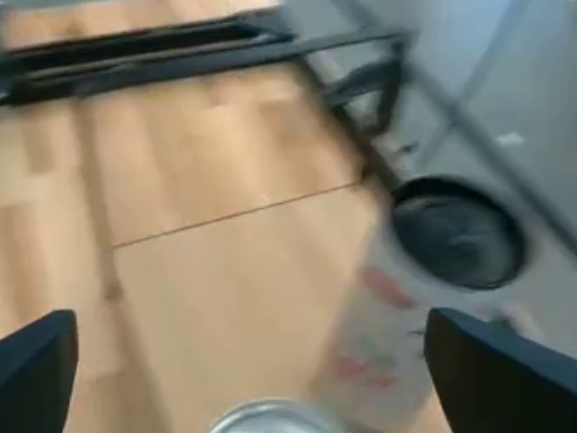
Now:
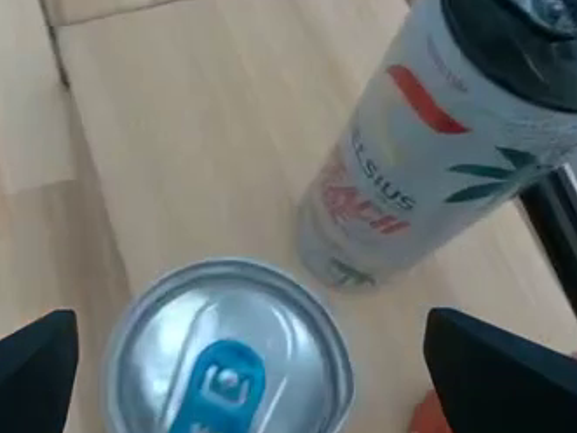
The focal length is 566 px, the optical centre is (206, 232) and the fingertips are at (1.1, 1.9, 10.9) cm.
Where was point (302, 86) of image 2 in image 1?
[304, 282]
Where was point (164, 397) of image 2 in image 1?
out of view
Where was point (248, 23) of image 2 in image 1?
[260, 237]
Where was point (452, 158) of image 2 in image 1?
[412, 324]
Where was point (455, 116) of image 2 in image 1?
[410, 296]
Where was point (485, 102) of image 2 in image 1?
[425, 286]
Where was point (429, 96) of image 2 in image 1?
[391, 284]
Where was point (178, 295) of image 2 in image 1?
[234, 431]
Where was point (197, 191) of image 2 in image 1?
[228, 371]
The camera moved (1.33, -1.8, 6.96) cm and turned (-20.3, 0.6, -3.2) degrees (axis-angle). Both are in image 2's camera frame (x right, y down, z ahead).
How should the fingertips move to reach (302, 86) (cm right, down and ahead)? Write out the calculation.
Match in image 1: (304, 282)
Lens distortion: small
With the camera's turn undone = (304, 282) rotated by (20.3, -0.6, 3.2) degrees = (303, 83)
Parallax in y = 83 - 86 = -3 px, too small to triangulate
Depth by eye: about 29.8 cm
Right of the camera = (x - centre x) * depth / focal length = (302 - 206) * 29.8 / 566 = 5.1 cm
Down from the camera = (y - centre y) * depth / focal length = (86 - 232) * 29.8 / 566 = -7.7 cm
From the fingertips = (right, down, depth) - fingertips = (5.1, -7.7, 29.8) - (1.1, 1.9, 10.9) = (4.0, -9.6, 18.9) cm
Between the fingers? no
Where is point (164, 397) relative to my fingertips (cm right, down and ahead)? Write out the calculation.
Match in image 1: out of view, so can't triangulate
Depth by eye: about 11.7 cm
Right of the camera = (x - centre x) * depth / focal length = (164 - 206) * 11.7 / 566 = -0.9 cm
Down from the camera = (y - centre y) * depth / focal length = (397 - 232) * 11.7 / 566 = 3.4 cm
From the fingertips = (right, down, depth) - fingertips = (-0.9, 3.4, 11.7) - (1.1, 1.9, 10.9) = (-2.0, 1.5, 0.8) cm
Between the fingers? maybe
